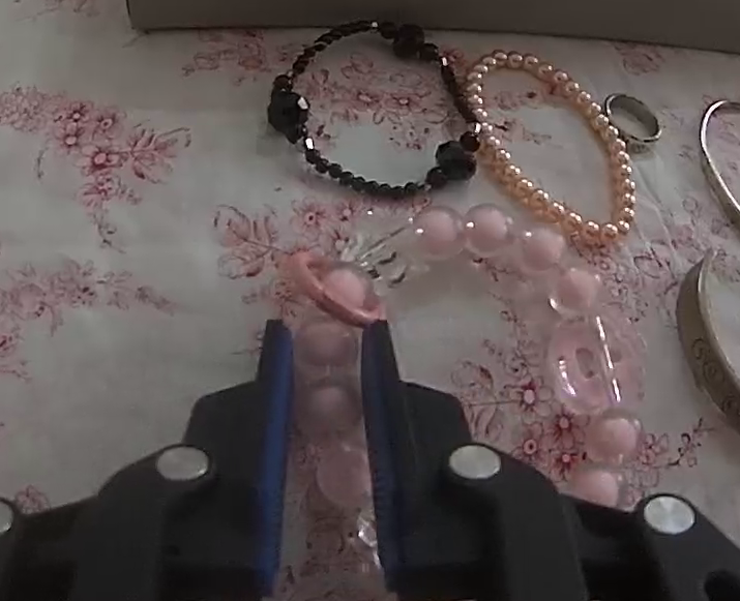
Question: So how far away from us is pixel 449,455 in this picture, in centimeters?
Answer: About 8.3 cm.

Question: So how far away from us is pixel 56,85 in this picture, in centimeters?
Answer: About 15.6 cm.

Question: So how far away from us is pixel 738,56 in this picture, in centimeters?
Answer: About 23.2 cm.

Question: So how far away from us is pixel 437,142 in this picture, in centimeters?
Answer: About 17.2 cm.

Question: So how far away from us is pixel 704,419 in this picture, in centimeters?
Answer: About 14.5 cm.

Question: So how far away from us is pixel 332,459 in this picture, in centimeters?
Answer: About 12.4 cm.

